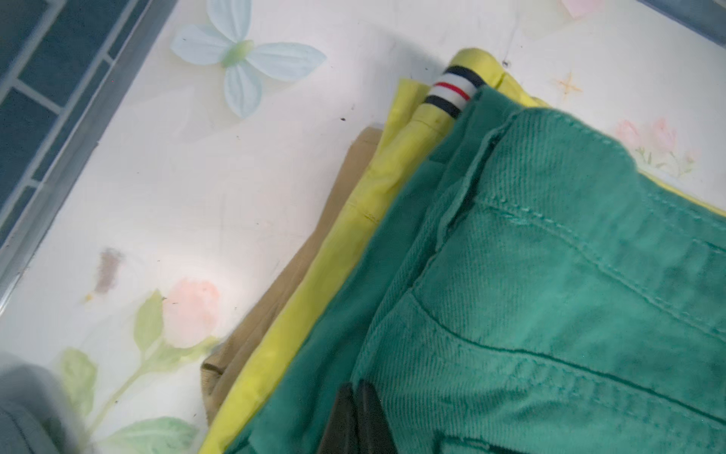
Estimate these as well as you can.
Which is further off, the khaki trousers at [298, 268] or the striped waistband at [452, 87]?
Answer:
khaki trousers
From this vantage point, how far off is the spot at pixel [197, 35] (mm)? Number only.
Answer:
204
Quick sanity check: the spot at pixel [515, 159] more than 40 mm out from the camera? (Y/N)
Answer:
Y.
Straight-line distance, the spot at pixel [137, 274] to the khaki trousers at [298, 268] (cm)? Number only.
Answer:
11.4
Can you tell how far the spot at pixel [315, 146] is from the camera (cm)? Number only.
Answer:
20.4
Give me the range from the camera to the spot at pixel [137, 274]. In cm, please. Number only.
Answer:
18.1
